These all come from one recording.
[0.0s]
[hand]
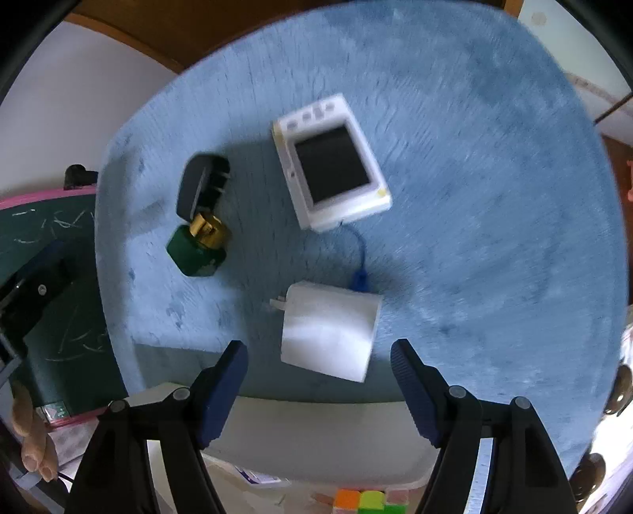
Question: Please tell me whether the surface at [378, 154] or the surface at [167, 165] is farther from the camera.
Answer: the surface at [167, 165]

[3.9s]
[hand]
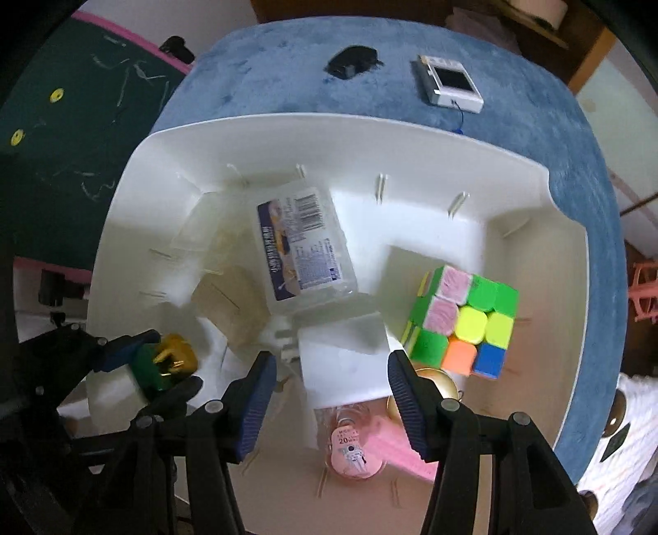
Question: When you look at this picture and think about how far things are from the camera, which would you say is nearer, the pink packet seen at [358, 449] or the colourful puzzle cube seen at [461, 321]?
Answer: the colourful puzzle cube

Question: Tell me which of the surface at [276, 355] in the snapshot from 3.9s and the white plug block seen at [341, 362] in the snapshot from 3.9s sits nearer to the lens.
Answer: the white plug block seen at [341, 362] in the snapshot from 3.9s

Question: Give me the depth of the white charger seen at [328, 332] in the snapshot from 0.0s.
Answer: 5.3 in

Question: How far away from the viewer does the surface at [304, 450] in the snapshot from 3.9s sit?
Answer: 6.9 in

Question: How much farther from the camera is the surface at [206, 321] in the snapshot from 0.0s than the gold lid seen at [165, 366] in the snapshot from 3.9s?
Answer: 2.8 in

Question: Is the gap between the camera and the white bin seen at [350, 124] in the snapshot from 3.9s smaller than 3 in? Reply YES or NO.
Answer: NO

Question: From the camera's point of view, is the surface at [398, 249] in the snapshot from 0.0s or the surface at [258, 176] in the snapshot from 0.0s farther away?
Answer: the surface at [258, 176] in the snapshot from 0.0s

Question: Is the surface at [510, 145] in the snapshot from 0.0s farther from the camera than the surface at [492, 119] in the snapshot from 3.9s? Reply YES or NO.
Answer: NO

